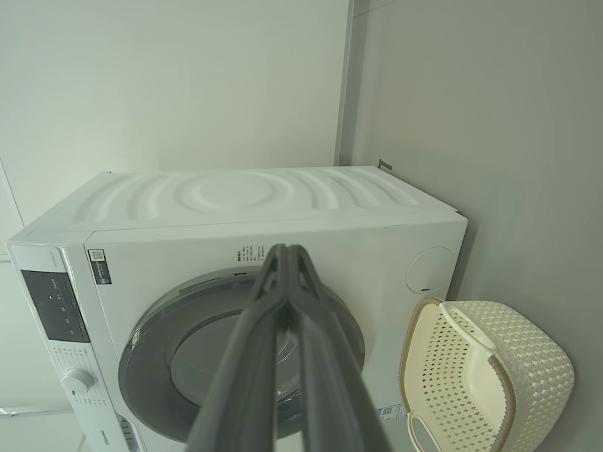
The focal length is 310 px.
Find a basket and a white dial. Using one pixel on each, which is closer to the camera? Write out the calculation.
Basket: at (456, 399), depth ≈ 59.3 cm
White dial: at (77, 380), depth ≈ 53.4 cm
Comparison: 53.4 < 59.3
Closer: white dial
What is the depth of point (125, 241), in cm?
47.9
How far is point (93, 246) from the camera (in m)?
0.465
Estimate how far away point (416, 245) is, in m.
0.590
